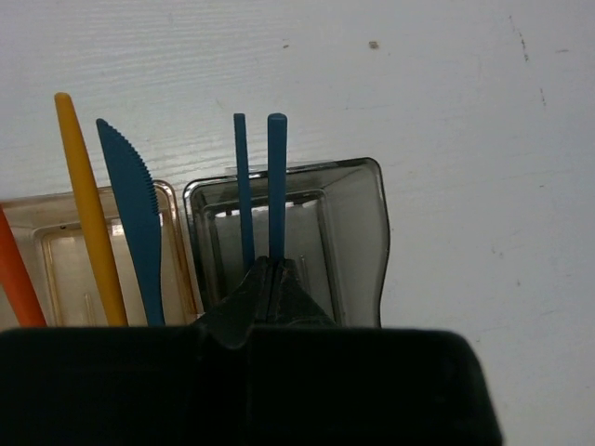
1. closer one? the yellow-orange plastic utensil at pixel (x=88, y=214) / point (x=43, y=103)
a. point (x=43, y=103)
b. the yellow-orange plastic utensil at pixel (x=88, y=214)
b
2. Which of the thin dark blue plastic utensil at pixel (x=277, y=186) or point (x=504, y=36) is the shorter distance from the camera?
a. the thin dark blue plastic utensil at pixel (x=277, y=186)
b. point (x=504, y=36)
a
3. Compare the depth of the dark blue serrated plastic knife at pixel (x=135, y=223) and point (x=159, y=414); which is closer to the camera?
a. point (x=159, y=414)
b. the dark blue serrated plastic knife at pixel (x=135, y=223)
a
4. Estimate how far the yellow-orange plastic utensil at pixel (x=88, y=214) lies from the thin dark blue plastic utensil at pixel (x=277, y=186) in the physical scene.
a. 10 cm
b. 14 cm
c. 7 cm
c
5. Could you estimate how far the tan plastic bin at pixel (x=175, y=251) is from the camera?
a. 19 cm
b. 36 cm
a
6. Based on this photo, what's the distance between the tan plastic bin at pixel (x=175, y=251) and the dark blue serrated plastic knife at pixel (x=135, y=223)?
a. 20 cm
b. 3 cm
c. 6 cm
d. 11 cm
c
